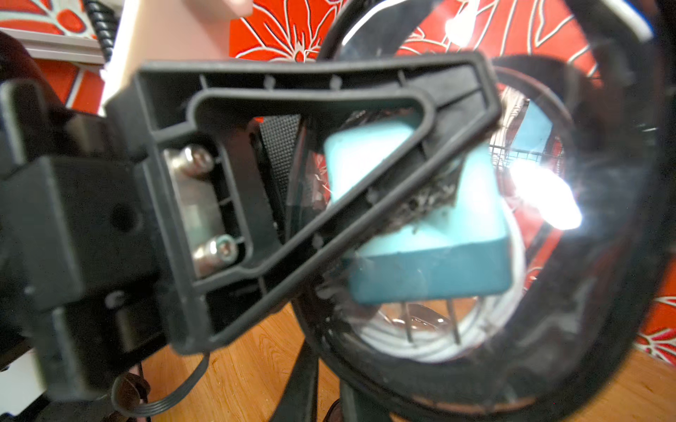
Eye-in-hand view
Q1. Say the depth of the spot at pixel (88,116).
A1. 6.3 cm.

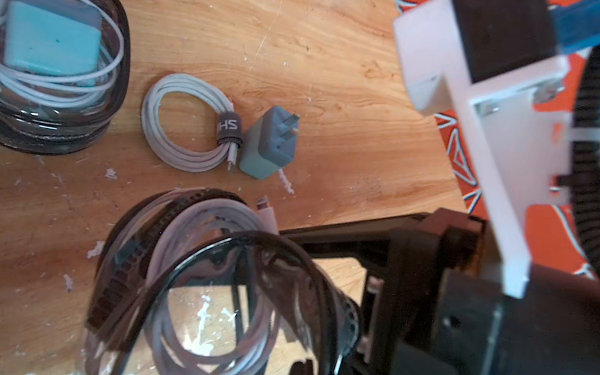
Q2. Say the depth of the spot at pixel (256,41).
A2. 34.9 cm.

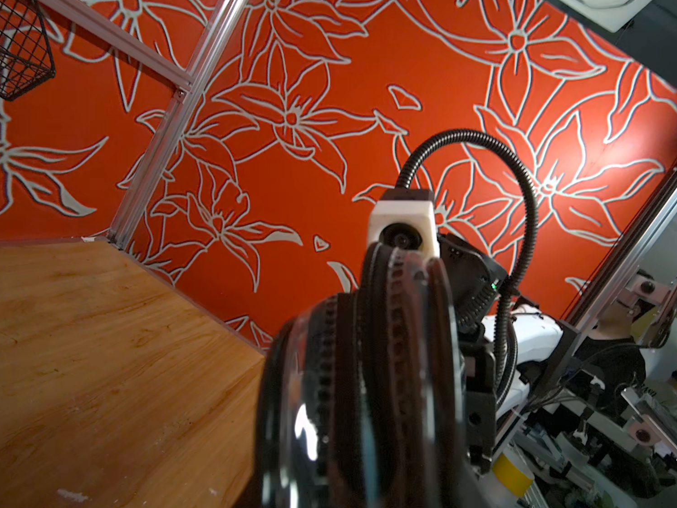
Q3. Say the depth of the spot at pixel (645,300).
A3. 57.3 cm.

